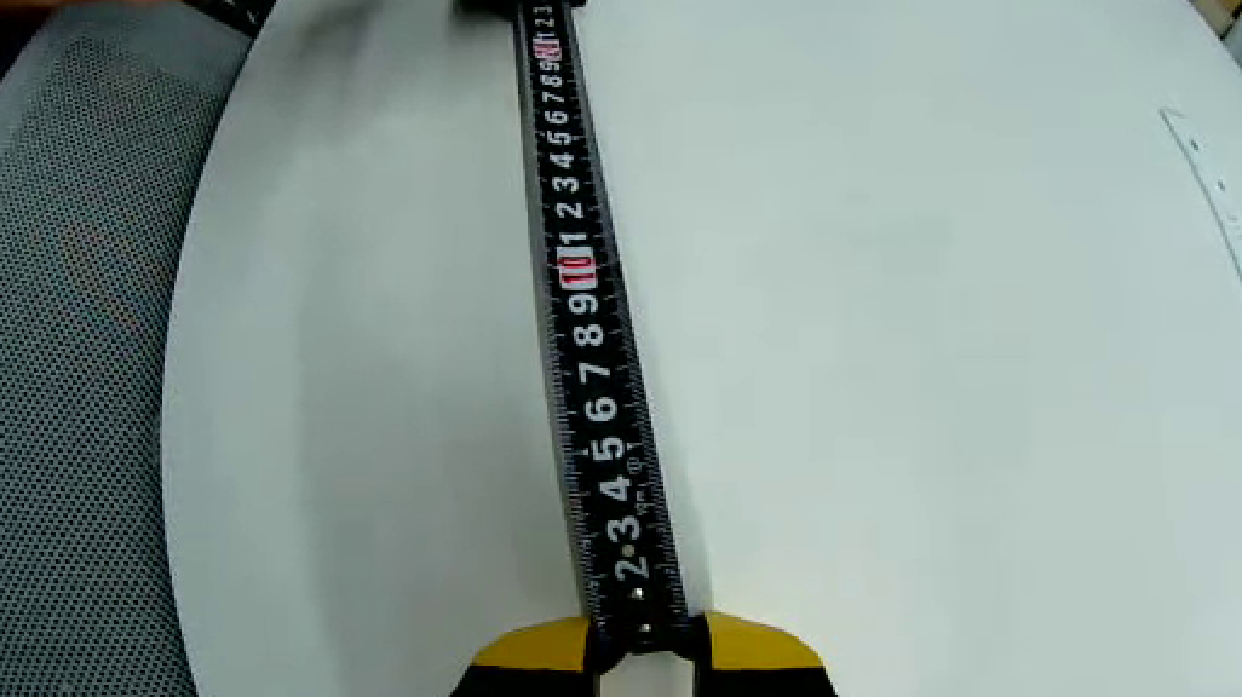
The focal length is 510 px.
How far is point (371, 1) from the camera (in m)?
0.194
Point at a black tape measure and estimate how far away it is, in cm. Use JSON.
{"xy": [608, 465], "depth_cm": 11.5}
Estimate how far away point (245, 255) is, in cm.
15.8
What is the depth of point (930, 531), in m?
0.127
